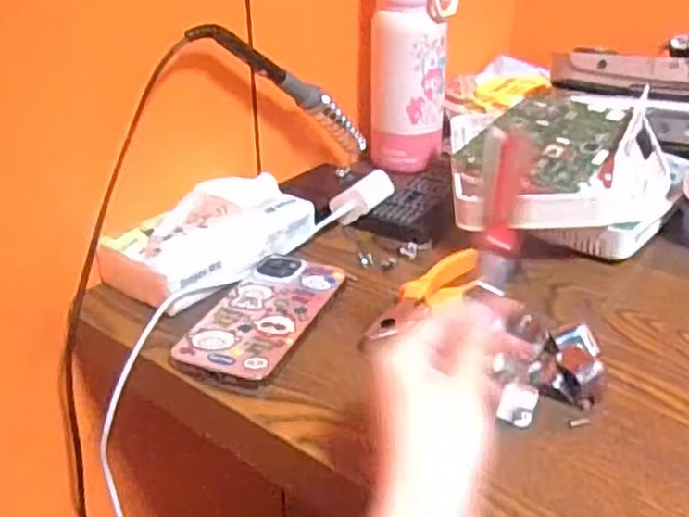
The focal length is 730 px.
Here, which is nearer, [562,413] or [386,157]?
[562,413]

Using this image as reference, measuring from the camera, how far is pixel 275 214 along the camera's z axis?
0.57 meters

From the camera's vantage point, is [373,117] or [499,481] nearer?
[499,481]

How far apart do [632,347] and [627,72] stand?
32.7 cm

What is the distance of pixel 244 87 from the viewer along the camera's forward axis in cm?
60.3

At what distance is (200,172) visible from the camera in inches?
23.72

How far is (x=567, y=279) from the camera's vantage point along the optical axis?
0.55 meters

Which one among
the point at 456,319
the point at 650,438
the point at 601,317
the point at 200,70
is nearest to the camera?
the point at 456,319

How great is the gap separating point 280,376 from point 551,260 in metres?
0.24

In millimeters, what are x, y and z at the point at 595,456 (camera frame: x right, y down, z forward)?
(137, 108, 398)

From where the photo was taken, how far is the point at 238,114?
0.61 metres

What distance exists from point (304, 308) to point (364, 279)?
6.7 centimetres

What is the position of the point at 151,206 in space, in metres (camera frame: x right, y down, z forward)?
(-0.153, -0.041, 0.577)

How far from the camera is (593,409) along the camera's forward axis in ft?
1.40

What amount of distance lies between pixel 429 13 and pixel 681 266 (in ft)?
0.99

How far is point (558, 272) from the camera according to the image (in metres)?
0.56

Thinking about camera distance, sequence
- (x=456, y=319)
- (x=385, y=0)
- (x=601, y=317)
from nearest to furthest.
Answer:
(x=456, y=319)
(x=601, y=317)
(x=385, y=0)

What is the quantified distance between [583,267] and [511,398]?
19.0cm

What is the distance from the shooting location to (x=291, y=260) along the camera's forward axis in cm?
56.1

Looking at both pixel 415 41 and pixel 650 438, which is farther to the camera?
pixel 415 41

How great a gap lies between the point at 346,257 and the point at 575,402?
219 millimetres

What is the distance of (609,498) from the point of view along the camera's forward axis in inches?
14.66

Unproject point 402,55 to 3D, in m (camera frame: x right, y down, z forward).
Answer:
(0.053, -0.186, 0.668)
